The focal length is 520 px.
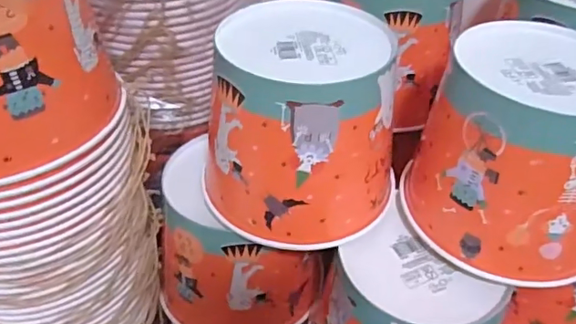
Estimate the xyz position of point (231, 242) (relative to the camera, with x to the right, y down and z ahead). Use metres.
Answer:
(-0.045, 0.062, 0.421)

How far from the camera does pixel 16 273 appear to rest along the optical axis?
0.383m

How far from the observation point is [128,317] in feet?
1.575

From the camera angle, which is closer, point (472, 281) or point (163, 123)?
point (472, 281)

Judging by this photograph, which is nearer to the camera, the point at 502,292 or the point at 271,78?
the point at 271,78

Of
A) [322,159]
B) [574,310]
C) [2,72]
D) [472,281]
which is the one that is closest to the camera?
[2,72]

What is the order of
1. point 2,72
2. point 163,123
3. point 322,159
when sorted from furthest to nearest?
point 163,123 > point 322,159 > point 2,72

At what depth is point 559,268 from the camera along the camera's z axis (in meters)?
0.376

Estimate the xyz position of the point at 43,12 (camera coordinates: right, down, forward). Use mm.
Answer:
(-144, -88, 305)

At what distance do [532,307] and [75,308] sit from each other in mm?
381

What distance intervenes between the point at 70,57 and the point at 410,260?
0.283m

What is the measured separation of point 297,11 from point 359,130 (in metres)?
0.131

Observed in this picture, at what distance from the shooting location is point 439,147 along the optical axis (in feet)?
1.250

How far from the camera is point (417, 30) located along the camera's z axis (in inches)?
17.95

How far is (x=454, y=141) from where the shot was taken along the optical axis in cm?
36.3

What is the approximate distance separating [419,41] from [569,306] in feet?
0.837

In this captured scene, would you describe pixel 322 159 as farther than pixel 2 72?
Yes

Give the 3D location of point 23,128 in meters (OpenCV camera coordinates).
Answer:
(-0.161, -0.021, 0.322)

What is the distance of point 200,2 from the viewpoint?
447 mm

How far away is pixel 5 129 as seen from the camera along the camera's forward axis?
1.040 feet

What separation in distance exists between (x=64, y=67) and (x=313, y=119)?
0.161 metres

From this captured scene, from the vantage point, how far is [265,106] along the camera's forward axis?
33.8cm

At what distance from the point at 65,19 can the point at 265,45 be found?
13.4 centimetres
